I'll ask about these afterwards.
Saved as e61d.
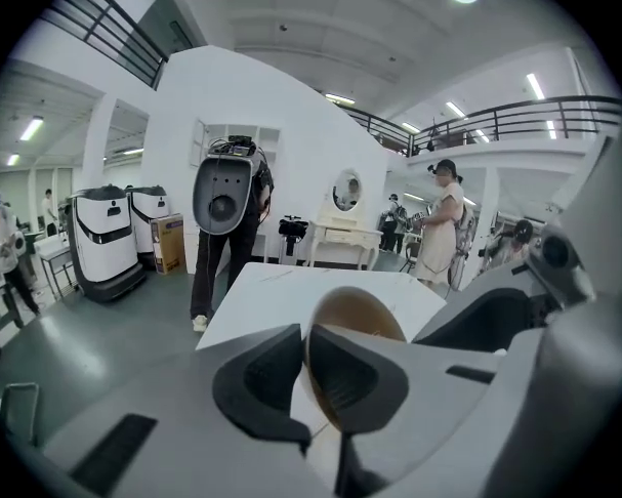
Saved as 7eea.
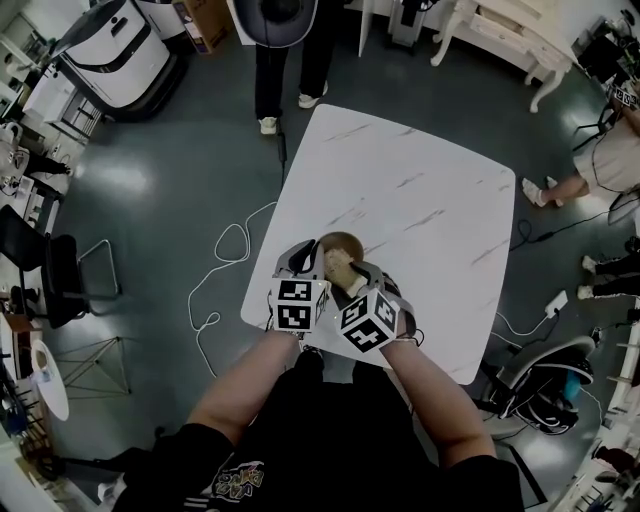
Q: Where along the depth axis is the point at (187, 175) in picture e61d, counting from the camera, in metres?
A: Approximately 1.63 m
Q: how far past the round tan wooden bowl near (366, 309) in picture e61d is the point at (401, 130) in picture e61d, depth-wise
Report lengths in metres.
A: Approximately 3.57 m
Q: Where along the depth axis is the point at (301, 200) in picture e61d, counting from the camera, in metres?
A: Approximately 2.13 m
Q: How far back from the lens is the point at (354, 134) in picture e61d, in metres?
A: Approximately 2.04 m
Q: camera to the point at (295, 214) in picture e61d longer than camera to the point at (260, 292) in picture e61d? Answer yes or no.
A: Yes
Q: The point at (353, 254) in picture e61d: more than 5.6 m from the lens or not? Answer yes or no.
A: No
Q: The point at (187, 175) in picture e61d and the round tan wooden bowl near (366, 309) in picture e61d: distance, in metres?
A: Approximately 2.52 m
